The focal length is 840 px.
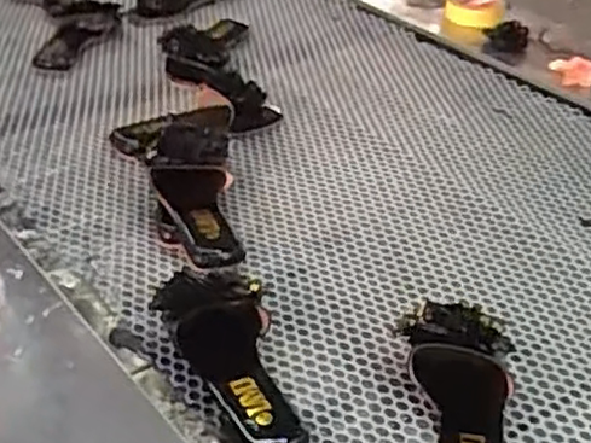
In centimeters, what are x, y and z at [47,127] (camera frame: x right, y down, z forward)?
(-35.5, -13.5, 122.3)

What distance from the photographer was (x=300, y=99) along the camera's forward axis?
1314 millimetres

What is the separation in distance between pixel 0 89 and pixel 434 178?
68.5 centimetres

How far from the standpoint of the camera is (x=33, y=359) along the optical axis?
77.3 cm

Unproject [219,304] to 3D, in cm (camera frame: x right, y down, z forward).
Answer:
(-7.1, 7.8, 78.9)

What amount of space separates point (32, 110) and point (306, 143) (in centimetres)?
41.5

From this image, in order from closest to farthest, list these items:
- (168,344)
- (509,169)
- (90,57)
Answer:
(168,344) < (509,169) < (90,57)

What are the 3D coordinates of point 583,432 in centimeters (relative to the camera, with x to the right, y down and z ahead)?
(25.6, 18.9, 73.8)

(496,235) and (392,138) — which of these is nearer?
(496,235)

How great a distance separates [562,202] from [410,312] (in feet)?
0.992

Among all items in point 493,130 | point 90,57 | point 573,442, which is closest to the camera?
point 573,442

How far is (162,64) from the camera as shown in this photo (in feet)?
4.518

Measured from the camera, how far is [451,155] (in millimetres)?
1188

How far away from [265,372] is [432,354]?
160 mm

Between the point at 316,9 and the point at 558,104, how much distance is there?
0.598 metres

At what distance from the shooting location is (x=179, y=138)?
1.059m

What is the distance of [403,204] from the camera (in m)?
1.077

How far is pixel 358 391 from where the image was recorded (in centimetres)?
77.8

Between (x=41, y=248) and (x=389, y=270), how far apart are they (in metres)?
0.395

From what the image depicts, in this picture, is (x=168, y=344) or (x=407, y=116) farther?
(x=407, y=116)

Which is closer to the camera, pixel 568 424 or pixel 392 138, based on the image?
pixel 568 424

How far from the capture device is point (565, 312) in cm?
88.6

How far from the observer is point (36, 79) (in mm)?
1341
